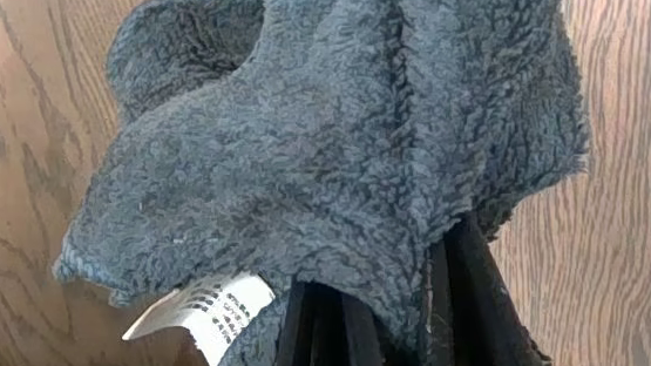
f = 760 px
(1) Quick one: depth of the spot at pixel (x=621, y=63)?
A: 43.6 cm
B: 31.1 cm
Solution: A
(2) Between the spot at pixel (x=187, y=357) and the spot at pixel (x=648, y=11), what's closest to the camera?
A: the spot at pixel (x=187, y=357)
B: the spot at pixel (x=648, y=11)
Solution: B
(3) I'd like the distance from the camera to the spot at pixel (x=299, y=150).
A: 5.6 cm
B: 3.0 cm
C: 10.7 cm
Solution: C
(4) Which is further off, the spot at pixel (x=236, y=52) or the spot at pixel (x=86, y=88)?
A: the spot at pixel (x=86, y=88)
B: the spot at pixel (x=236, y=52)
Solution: A
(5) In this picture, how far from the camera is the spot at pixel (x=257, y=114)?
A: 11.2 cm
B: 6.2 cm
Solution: A
